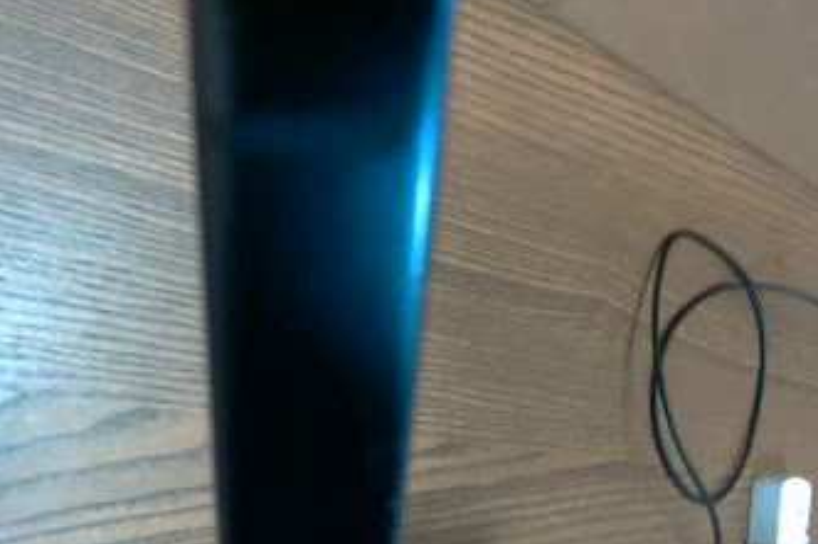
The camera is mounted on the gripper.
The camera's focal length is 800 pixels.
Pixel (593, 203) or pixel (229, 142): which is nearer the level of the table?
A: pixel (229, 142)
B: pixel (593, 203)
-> B
